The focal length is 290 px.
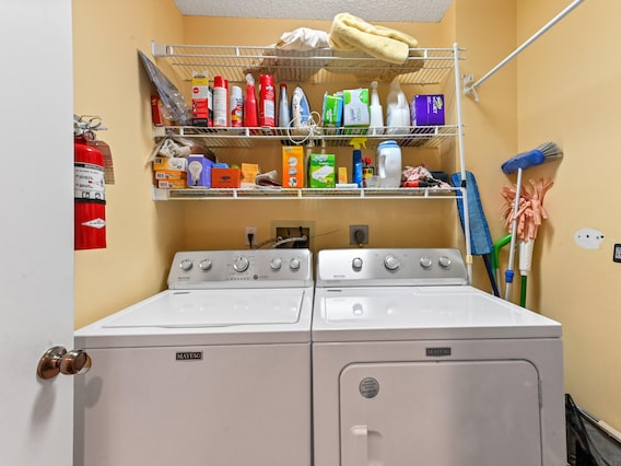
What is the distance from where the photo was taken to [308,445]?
33.1 inches

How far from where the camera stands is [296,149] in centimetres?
153

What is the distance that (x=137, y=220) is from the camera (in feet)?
4.42

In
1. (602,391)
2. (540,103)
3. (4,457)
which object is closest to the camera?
(4,457)

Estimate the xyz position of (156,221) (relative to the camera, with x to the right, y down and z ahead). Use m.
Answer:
(-0.79, -0.06, 1.52)

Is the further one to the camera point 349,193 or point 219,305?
point 349,193

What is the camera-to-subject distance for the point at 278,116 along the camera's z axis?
1.57m

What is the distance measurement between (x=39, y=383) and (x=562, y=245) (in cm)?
193

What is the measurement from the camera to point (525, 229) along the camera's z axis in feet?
4.83

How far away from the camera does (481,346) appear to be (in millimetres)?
835

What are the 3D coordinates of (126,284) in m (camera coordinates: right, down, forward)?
(-0.77, 0.22, 1.26)

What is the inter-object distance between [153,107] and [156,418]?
1.35 meters

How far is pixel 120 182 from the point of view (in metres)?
1.23

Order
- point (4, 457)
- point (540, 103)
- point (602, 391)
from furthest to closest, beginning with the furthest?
1. point (540, 103)
2. point (602, 391)
3. point (4, 457)

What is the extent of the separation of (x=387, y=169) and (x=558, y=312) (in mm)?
1111

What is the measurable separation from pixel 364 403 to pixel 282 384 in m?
0.25

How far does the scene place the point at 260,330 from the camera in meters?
0.86

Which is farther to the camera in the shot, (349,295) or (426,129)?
(426,129)

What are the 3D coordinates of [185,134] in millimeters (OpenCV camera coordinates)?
(-661, -528, 1565)

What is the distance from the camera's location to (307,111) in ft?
5.09

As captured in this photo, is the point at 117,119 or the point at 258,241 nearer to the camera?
the point at 117,119

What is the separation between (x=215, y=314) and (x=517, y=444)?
1040mm

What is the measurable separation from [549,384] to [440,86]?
1.70 metres
